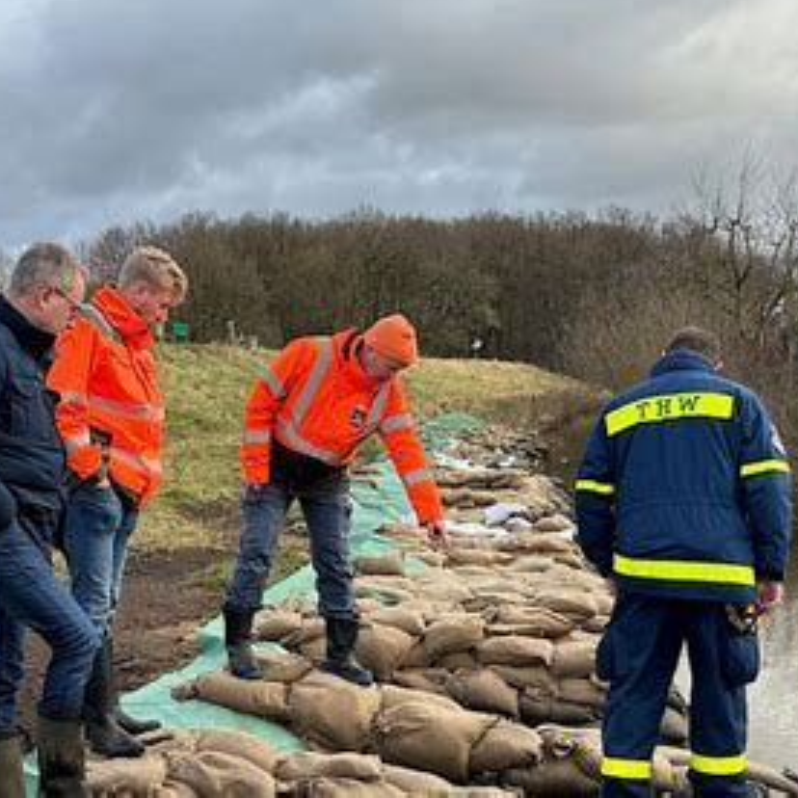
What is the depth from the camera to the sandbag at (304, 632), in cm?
608.6
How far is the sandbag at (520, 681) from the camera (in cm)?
611.7
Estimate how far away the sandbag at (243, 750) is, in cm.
465.0
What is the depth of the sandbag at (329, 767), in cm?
453.5
